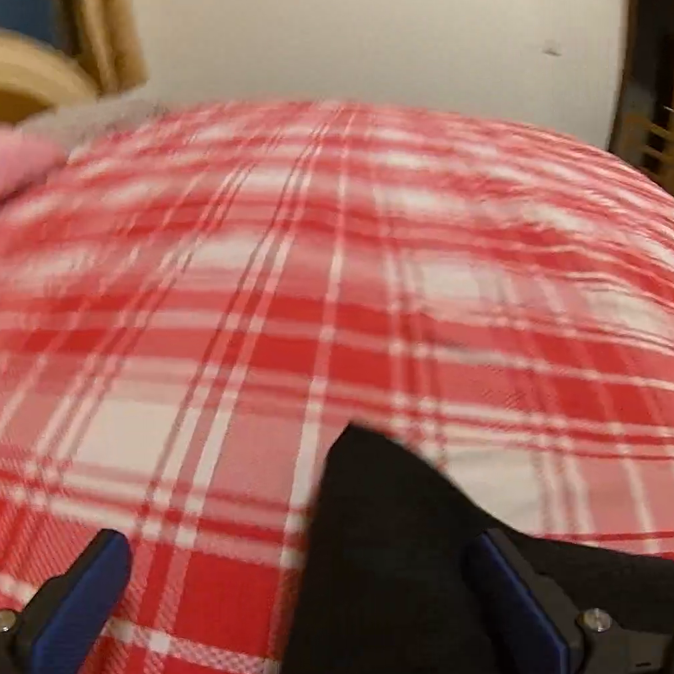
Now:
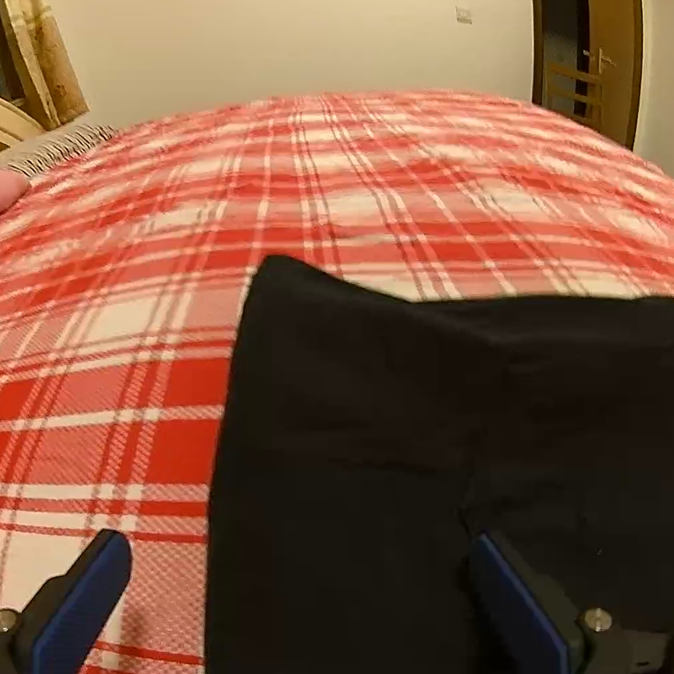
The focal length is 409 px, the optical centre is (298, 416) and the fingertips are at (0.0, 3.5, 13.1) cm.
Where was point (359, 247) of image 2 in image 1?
[460, 365]
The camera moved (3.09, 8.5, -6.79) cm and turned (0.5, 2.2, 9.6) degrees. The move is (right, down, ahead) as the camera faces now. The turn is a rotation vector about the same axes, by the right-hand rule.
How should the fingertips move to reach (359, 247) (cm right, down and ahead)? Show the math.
Same point in image 1: (460, 365)
Lens distortion: too large to triangulate
Depth ≈ 27.7 cm
Right of the camera ≈ 4.5 cm
Down from the camera ≈ -12.4 cm
Offset = (right, down, depth) - fingertips = (4.5, -12.4, 27.7) - (0.0, 3.5, 13.1) = (4.5, -15.9, 14.6) cm
Is that point where the fingertips would close? no
